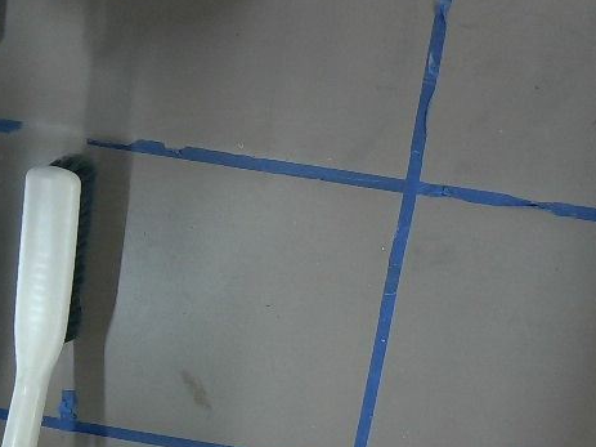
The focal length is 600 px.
(1) Estimate the camera's range to the surface at [128, 311]. No need to be exact.
Solution: 19 inches
(2) What's the distance to the surface at [455, 159] from the camera position? No need to be exact.
Solution: 18 inches
(3) So how far away from us is the surface at [375, 406] in this picture? No need to be exact.
Solution: 19 inches
(4) The surface at [117, 344] is how far from the camera? No need to be exact.
Solution: 19 inches
(5) Measure the surface at [375, 406] to the surface at [480, 58], straight line. No need to be exact.
Solution: 11 inches
(6) depth of the surface at [480, 58]
No need to be exact.
Solution: 18 inches
(7) What is the depth value of the surface at [75, 335]? No need to be exact.
Solution: 19 inches
